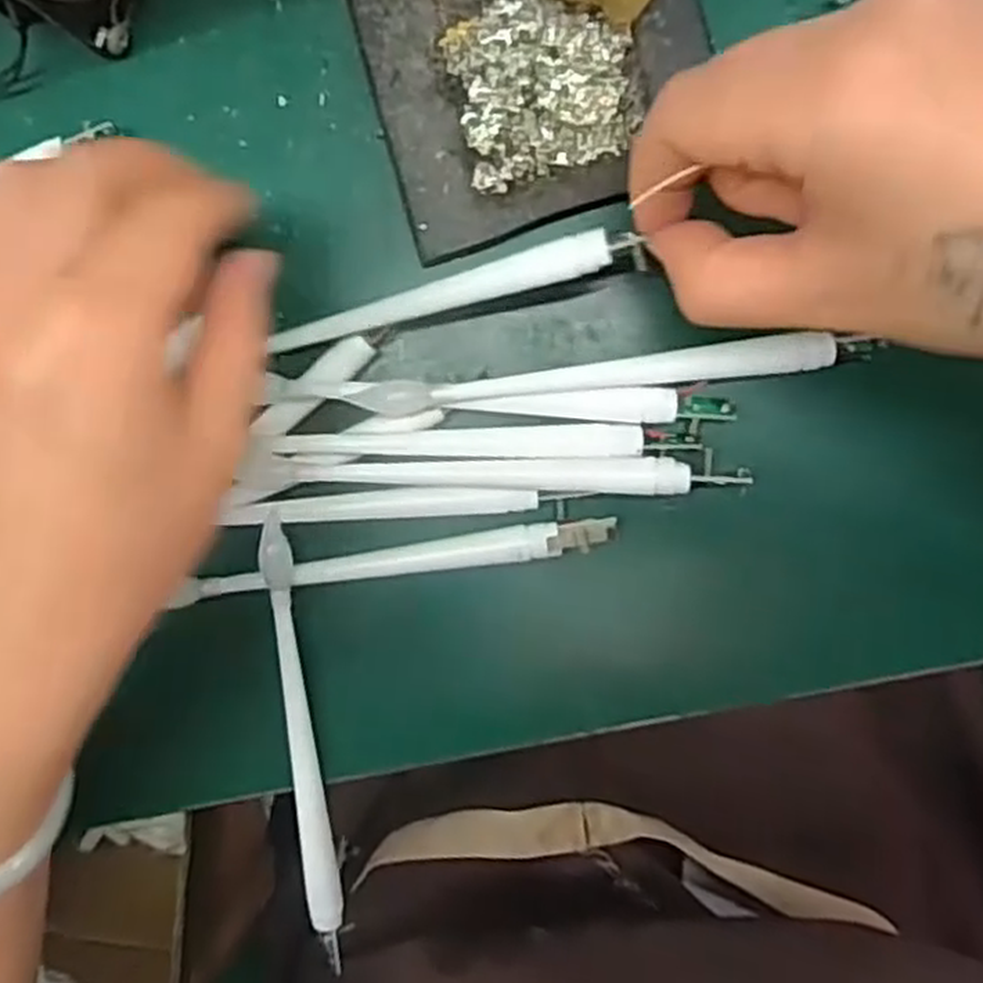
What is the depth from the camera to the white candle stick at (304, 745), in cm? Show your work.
Edge pixels: (272, 516), (333, 967)
Actual size parallel to the image plane ≈ 14.7 cm
Apparent size = √((333 - 272)² + (967 - 516)²) = 455 px
Focal length ≈ 940 px
Distance = focal length · actual size / apparent size = 940 · 14.7 / 455 = 30.4 cm
